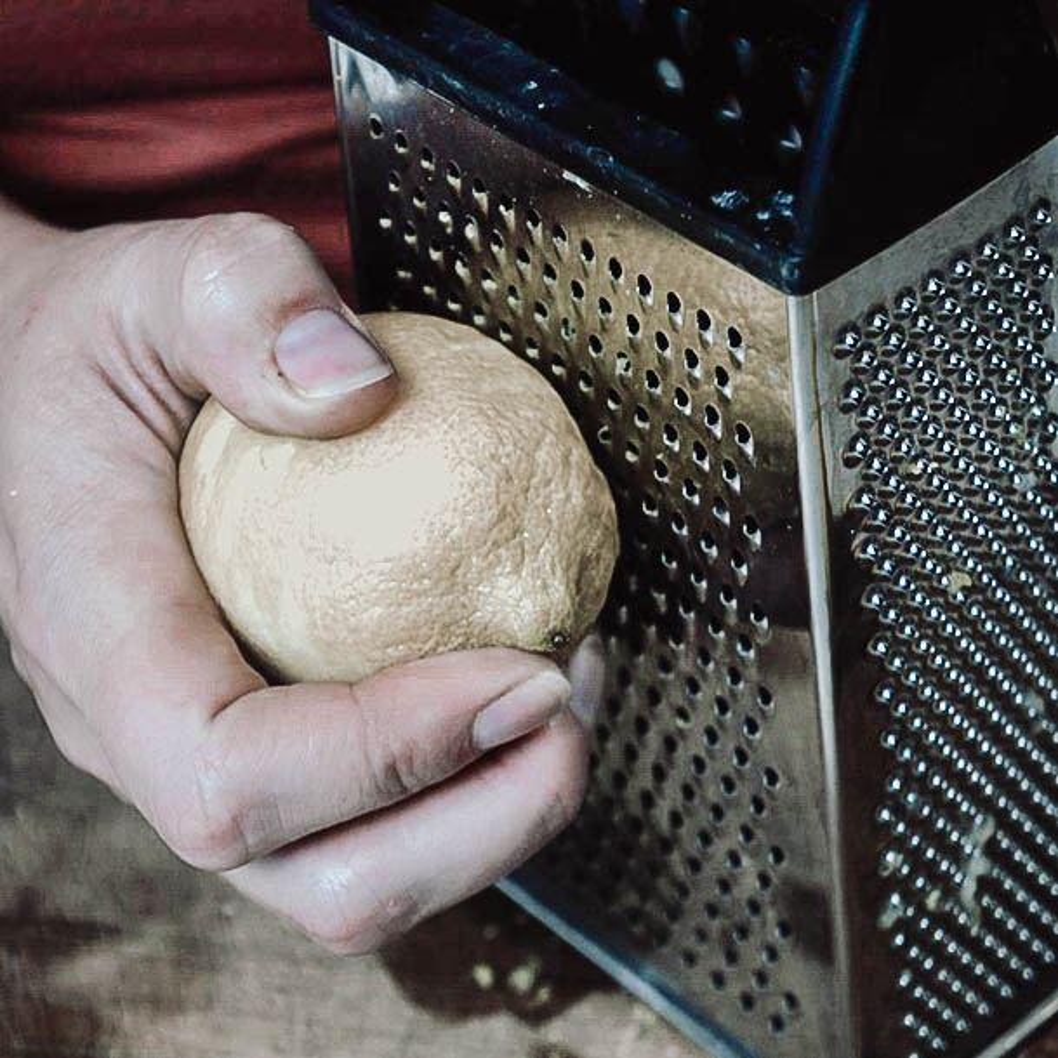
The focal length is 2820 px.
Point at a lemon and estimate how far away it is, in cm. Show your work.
Pixel: (405, 518)
Edge pixels: (193, 553), (603, 480)
Size in the image = sqrt((603 - 193)^2 + (553 - 480)^2) = 416 px
True size: about 6.7 cm
Distance from the camera = focal length * true size / size in the image = 2820 * 6.7 / 416 = 45.4 cm
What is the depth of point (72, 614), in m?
0.489
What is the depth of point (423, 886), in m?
0.484
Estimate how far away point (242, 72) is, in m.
0.596
